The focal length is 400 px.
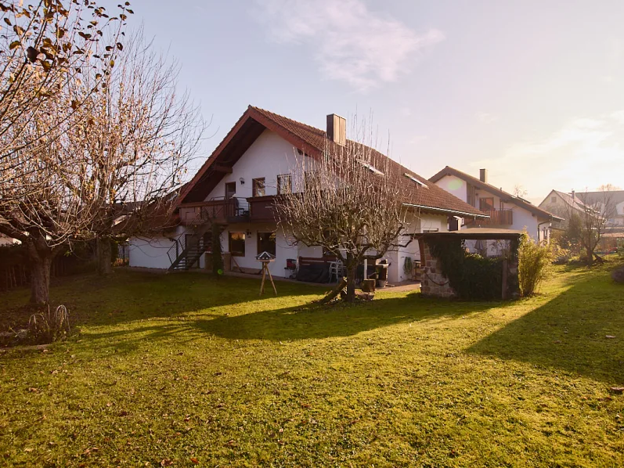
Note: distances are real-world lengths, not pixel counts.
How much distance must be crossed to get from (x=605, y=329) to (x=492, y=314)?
2342 mm

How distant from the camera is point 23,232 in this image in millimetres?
10017

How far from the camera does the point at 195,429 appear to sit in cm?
405

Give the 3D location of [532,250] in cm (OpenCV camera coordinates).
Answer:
(640, 49, 1156)

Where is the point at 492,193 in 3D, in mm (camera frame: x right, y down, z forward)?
(12112, -2715, 26767)

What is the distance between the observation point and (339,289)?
37.8 ft

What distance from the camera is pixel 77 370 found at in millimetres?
5956

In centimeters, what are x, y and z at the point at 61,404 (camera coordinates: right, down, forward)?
(-293, 199, 477)

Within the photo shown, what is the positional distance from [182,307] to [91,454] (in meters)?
7.85

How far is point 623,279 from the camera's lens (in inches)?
537

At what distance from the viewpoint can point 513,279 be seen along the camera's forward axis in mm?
11366

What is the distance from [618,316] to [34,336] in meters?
11.5

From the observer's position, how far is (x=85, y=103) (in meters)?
6.11

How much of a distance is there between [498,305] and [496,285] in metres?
1.14

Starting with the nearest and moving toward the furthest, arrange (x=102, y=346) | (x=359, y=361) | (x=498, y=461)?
(x=498, y=461)
(x=359, y=361)
(x=102, y=346)

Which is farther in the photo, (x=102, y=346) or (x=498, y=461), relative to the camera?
(x=102, y=346)

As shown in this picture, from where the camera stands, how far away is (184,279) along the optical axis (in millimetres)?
17951

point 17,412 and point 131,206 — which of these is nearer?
point 17,412

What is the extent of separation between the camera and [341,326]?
8.62 metres

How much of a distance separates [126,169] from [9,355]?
4.34 metres

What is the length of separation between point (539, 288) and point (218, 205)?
1389cm

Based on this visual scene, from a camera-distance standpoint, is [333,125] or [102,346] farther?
[333,125]

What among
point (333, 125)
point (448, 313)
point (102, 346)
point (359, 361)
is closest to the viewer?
point (359, 361)
